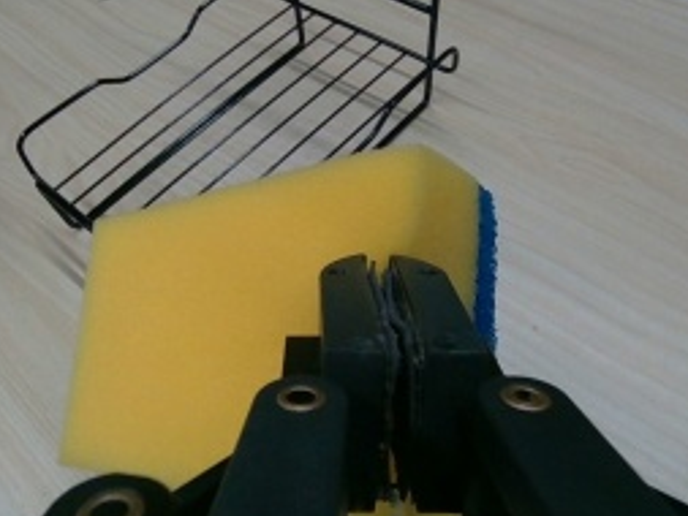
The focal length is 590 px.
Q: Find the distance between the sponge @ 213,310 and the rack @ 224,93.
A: 280 millimetres
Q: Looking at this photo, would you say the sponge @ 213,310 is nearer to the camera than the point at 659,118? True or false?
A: true
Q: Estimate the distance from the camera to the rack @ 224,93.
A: 391 millimetres
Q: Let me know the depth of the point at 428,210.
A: 123 millimetres
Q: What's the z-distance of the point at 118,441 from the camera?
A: 158 millimetres
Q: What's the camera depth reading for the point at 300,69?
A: 398 millimetres
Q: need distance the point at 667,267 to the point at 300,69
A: 252 millimetres
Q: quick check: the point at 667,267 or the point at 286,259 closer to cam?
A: the point at 286,259
